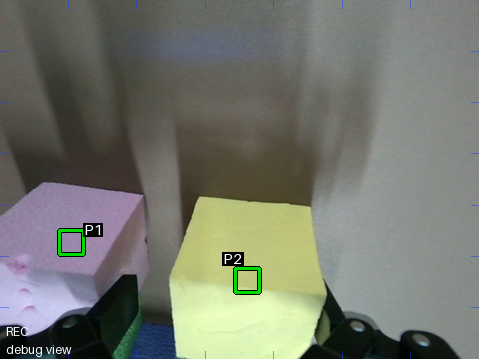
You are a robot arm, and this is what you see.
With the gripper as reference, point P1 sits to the left.
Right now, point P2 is 5.5 cm from the gripper tips.
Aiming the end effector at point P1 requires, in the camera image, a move up.
